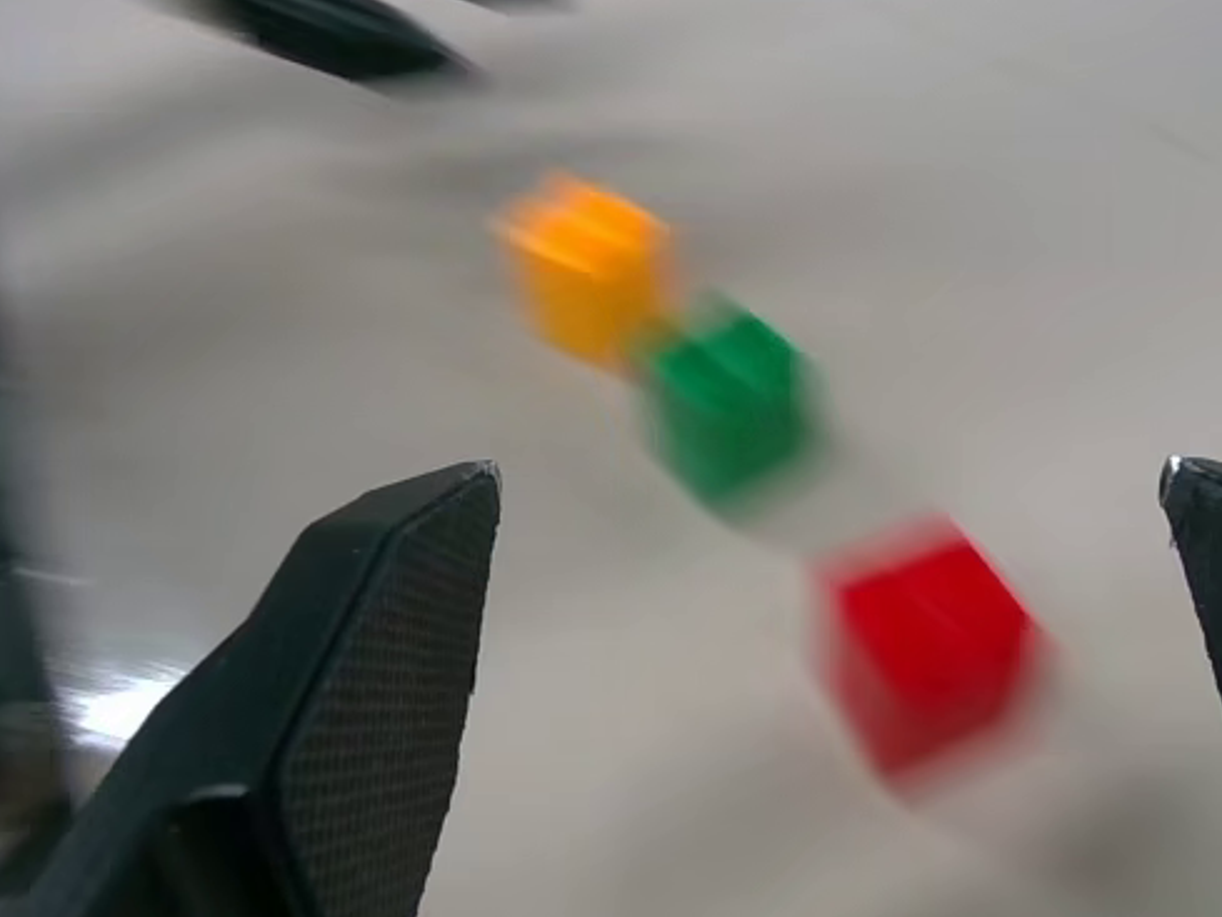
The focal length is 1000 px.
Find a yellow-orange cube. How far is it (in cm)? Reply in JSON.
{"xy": [586, 248], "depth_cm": 27.6}
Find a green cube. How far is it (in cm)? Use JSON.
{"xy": [725, 381], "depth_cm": 23.3}
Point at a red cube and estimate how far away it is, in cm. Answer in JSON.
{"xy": [930, 635], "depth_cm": 17.9}
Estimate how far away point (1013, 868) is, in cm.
17.5
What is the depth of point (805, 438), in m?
0.250
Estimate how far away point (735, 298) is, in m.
0.317
